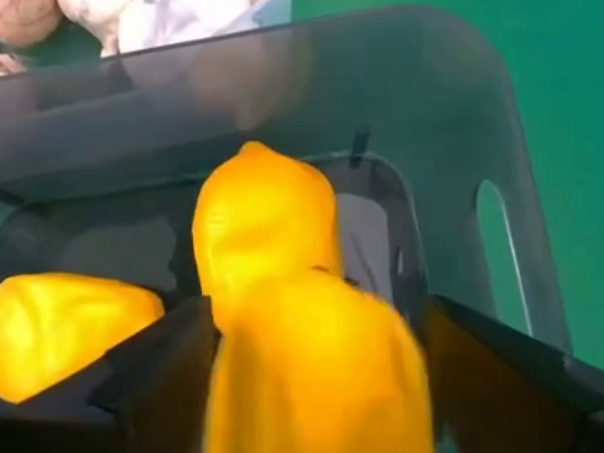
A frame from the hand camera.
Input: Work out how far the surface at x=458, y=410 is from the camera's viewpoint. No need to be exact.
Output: Approx. 9 cm
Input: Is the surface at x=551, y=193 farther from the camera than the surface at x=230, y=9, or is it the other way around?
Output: The surface at x=551, y=193
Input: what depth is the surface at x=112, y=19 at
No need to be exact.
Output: Approx. 20 cm
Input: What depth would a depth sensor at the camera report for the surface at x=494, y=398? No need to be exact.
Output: Approx. 8 cm
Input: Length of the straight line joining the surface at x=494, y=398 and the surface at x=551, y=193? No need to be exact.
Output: Approx. 15 cm
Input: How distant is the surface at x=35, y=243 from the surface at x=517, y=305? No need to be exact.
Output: Approx. 21 cm
